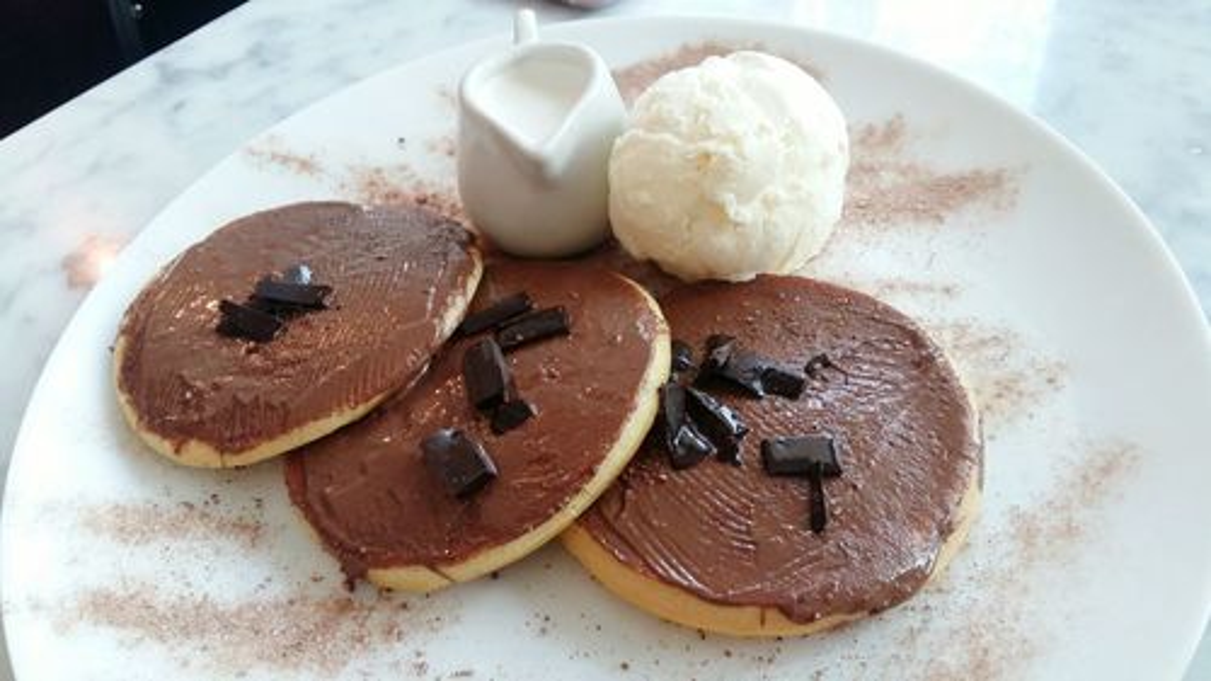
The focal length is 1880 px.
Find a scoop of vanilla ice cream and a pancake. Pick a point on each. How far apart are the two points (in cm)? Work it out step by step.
Scoop of vanilla ice cream: pixel (730, 170), depth ≈ 46.4 cm
Pancake: pixel (761, 514), depth ≈ 41.8 cm
Offset across the image ≈ 8.1 cm
Depth offset = 46.4 − 41.8 = 4.6 cm
Total distance = √(offset across the image² + depth offset²) = √(8.1² + 4.6²) = 9.3 cm
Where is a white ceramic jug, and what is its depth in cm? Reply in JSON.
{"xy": [538, 144], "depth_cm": 47.4}
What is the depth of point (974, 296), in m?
0.487
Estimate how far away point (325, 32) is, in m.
0.639
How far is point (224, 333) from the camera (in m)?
0.467
